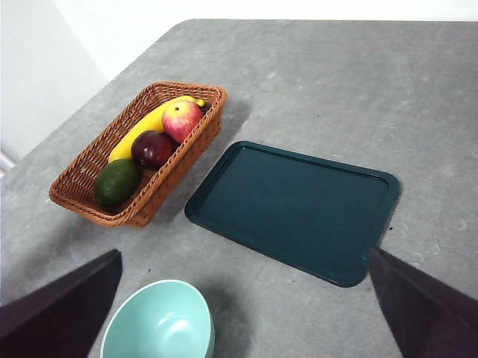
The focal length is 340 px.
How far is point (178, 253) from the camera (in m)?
0.459
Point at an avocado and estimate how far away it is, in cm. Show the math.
Position in the image: (118, 179)
Edges: (96, 202), (135, 163)
Size in the image = sqrt((135 - 96)**2 + (202 - 163)**2) = 55 px
True size ~ 8.3 cm
Distance = focal length * true size / size in the image = 340 * 8.3 / 55 = 51.3 cm
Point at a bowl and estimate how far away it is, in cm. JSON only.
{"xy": [163, 321], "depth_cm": 39.0}
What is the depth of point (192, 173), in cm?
55.5
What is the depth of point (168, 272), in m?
0.446
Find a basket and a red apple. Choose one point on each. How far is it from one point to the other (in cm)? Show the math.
Basket: at (72, 189), depth ~ 55.5 cm
Red apple: at (183, 115), depth ~ 53.7 cm
Offset across the image ~ 22.0 cm
Depth offset = 55.5 - 53.7 = 1.8 cm
Total distance = sqrt(offset across the image**2 + depth offset**2) = sqrt(22.0**2 + 1.8**2) = 22.1 cm
